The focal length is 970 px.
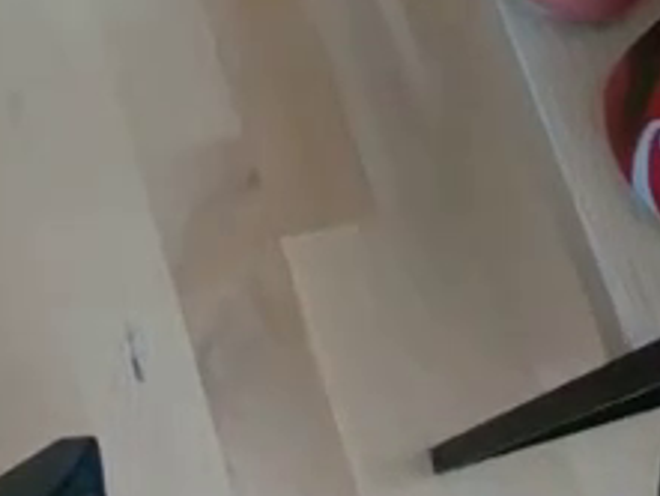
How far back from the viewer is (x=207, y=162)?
16.00 inches

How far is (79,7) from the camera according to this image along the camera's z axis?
0.415 m

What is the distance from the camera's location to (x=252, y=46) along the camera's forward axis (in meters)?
0.433

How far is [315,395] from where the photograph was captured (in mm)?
383

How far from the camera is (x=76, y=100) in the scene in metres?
0.400

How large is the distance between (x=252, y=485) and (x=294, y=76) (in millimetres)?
180

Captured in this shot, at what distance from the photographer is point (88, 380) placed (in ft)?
1.181

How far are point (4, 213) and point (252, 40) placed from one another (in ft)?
0.440

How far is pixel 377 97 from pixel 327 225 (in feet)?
0.225

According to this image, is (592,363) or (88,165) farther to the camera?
(592,363)

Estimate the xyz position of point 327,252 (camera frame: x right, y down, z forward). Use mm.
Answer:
(-2, 2, 407)

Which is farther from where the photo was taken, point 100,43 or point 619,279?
point 100,43

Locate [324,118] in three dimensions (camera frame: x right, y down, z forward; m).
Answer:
(-0.003, -0.056, 0.429)

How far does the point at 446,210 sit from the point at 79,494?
1.144ft

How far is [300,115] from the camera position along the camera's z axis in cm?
42.7

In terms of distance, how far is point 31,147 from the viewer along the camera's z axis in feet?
1.270

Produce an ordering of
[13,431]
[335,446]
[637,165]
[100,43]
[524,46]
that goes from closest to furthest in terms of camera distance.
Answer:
[637,165] → [524,46] → [13,431] → [335,446] → [100,43]

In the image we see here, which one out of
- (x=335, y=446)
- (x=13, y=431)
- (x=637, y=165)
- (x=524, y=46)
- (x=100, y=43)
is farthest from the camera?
(x=100, y=43)

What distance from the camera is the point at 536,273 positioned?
43.2cm

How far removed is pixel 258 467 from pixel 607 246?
165 mm

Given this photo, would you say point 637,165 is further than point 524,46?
No

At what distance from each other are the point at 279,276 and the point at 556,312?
0.409 ft

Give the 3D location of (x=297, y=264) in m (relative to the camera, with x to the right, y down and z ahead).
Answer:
(-0.014, 0.007, 0.401)
